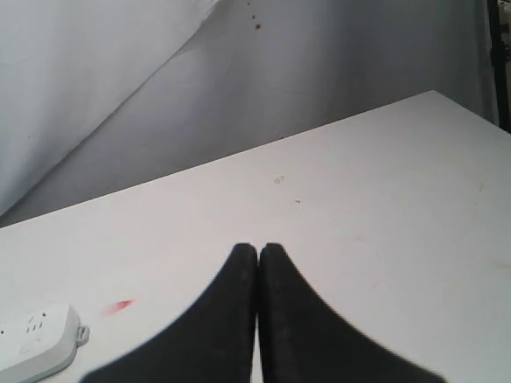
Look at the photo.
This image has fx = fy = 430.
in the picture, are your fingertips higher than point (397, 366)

yes

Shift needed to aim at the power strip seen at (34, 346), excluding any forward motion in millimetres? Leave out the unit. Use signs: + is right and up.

-193, -205

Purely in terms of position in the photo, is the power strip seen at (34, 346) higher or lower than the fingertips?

lower

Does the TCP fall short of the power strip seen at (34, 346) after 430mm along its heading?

no

